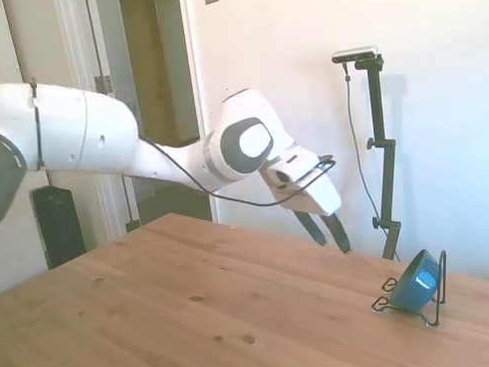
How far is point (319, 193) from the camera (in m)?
0.650
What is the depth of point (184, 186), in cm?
71.8
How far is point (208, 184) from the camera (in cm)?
68.9
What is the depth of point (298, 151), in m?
0.695
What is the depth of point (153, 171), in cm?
65.3
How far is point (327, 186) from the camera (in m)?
0.654
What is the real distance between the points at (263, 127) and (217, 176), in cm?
11.2
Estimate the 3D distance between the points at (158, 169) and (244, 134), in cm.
15.7
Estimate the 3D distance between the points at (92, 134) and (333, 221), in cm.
44.0
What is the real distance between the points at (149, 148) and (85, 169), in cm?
15.9
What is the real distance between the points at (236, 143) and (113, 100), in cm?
20.0
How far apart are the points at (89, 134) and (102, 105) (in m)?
0.043
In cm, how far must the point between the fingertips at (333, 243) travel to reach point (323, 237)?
4.1
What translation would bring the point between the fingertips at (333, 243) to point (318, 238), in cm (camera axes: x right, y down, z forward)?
-2.1, -0.3, 3.6
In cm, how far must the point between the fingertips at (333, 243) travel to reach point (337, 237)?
6.1
